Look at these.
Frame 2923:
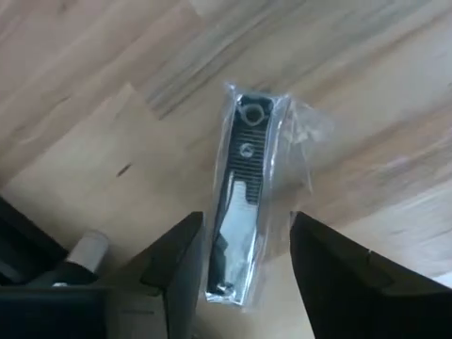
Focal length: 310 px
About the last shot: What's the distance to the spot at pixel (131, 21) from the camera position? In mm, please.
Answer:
roughly 86 mm
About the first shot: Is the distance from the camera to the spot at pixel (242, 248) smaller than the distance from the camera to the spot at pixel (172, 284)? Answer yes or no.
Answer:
no
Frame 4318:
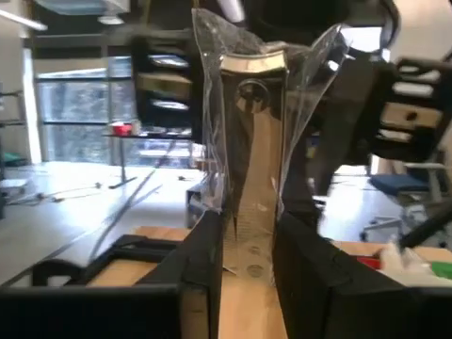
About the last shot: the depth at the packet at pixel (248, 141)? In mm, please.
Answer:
roughly 103 mm
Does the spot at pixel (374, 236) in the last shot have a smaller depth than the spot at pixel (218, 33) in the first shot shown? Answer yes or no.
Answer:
no
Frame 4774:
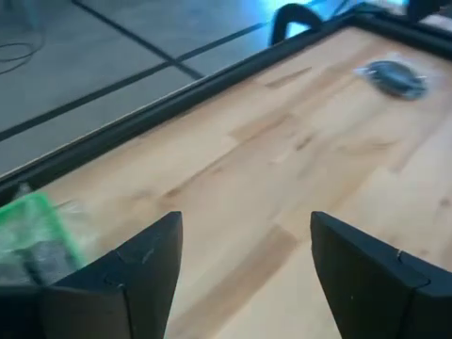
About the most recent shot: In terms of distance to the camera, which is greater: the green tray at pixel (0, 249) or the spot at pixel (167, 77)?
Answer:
the spot at pixel (167, 77)
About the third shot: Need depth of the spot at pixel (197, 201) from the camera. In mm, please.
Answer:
roughly 309 mm
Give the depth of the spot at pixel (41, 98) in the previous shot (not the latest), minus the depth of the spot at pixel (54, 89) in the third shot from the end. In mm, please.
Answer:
4889 mm
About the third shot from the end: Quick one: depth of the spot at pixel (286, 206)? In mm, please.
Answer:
roughly 113 mm
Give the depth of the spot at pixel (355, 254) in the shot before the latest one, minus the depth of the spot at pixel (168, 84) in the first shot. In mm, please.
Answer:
565 mm
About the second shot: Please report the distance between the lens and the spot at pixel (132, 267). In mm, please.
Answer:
roughly 601 mm
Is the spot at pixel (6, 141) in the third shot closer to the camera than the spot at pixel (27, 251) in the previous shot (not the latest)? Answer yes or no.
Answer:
yes
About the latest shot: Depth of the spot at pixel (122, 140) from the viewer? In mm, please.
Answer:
roughly 360 mm
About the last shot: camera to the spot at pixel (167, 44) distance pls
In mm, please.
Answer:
roughly 2439 mm
